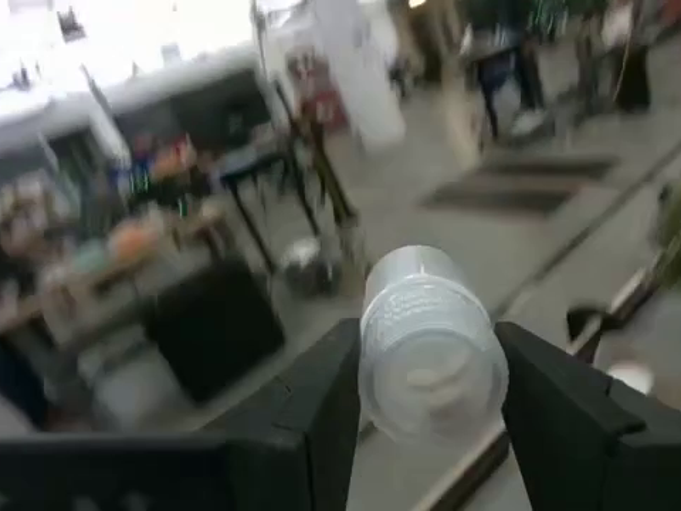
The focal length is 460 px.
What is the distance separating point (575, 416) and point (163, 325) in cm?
251.7

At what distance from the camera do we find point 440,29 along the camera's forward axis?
5459mm

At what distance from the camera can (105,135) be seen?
13.124 feet

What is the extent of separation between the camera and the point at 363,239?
12.195ft

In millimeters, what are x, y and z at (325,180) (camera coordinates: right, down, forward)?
(-108, -601, 3751)

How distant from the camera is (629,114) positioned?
3.798m

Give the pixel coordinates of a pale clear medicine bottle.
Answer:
(426,348)

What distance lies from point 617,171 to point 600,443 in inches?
137.97

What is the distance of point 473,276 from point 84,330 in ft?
7.149

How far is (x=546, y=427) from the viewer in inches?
2.91

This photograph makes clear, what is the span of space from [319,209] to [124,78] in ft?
6.942

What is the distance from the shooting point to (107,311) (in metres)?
2.656

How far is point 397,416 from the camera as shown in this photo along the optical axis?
0.092 meters

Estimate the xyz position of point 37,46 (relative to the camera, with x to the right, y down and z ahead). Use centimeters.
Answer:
(-249.0, -173.4, 407.0)

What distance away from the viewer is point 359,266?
10.810ft

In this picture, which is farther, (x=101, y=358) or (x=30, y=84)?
(x=30, y=84)

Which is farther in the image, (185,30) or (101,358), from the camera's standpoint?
(185,30)
